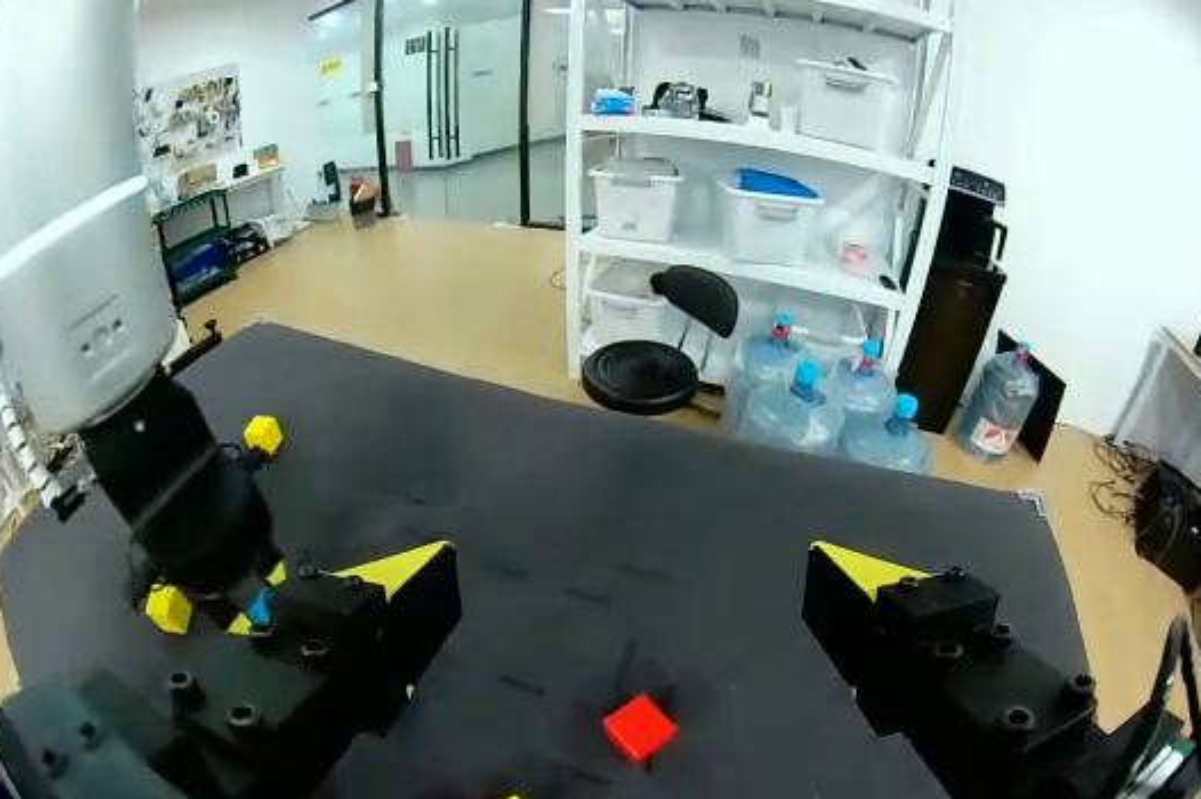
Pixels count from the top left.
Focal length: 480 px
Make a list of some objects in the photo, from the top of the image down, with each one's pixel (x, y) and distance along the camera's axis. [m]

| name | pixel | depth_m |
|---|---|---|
| clear plastic storage bin | [841, 103] | 1.106 |
| white metal shelf | [912, 170] | 1.130 |
| clear plastic storage bin | [635, 199] | 1.446 |
| white metal shelf | [688, 247] | 1.492 |
| clear plastic storage bin | [622, 302] | 1.632 |
| large blue water bottle | [768, 357] | 1.346 |
| black stool | [633, 377] | 1.308 |
| large blue water bottle | [866, 396] | 1.222 |
| large blue water bottle | [798, 416] | 1.135 |
| yellow cube | [263, 432] | 0.384 |
| large blue water bottle | [896, 444] | 1.056 |
| red cube | [638, 729] | 0.215 |

